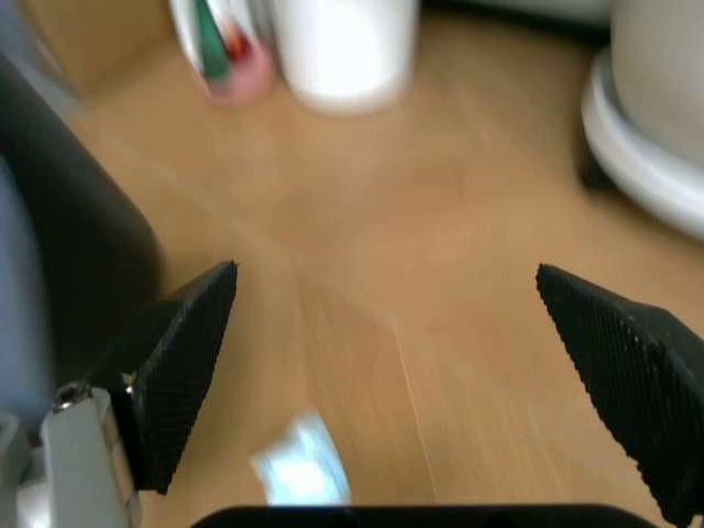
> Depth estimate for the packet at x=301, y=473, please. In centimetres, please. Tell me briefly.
The distance between the lens and the packet at x=301, y=473 is 39.2 cm.
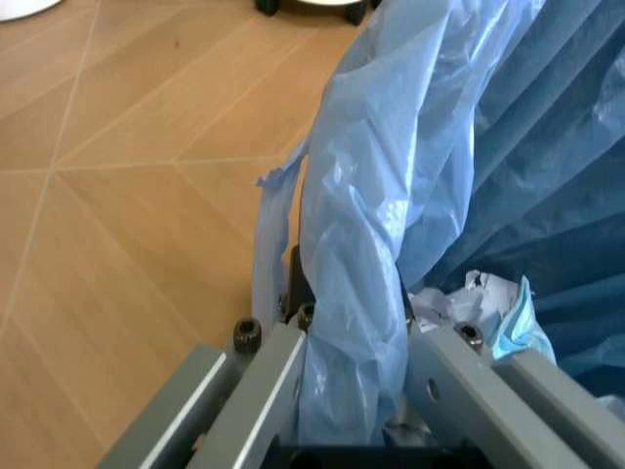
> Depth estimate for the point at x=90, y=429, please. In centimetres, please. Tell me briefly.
The distance between the lens and the point at x=90, y=429 is 35.3 cm.
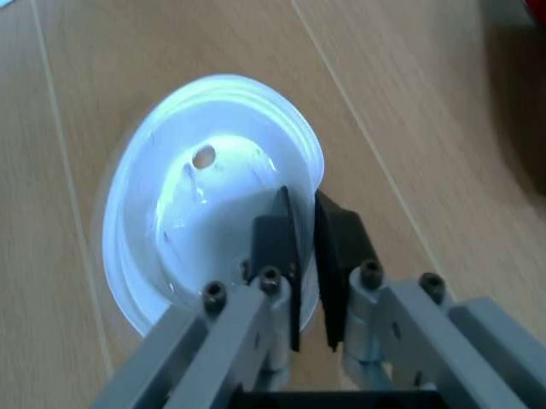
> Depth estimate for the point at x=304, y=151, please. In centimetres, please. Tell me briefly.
The distance between the lens and the point at x=304, y=151 is 14.3 cm.
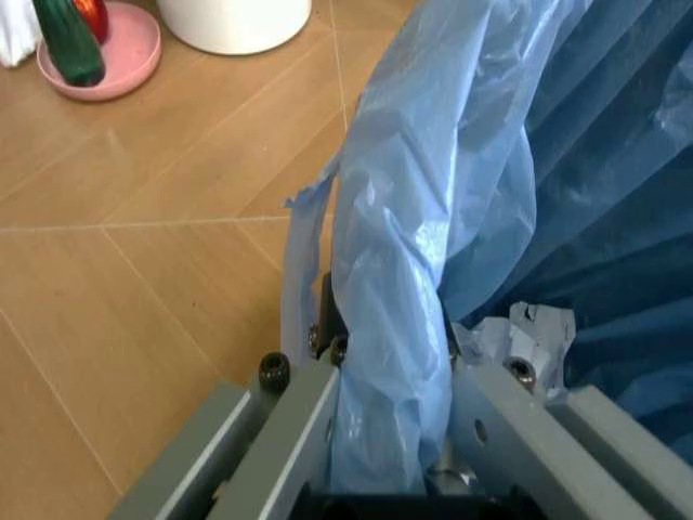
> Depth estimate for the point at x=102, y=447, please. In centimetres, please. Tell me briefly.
The distance between the lens and the point at x=102, y=447 is 39.0 cm.
